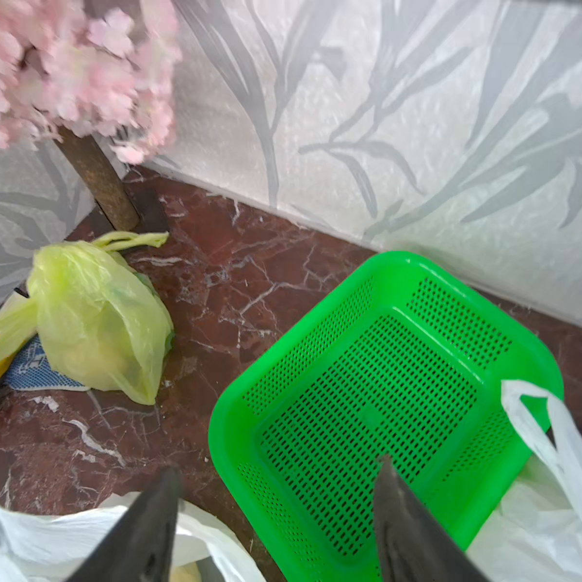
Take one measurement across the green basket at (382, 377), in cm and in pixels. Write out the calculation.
Actual size ≈ 37.9 cm
Opposite edges: (264, 543), (509, 317)
Size in the image = sqrt((509 - 264)^2 + (543 - 317)^2) = 333 px
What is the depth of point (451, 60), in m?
0.366
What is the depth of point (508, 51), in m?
0.337
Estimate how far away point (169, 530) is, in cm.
8.5
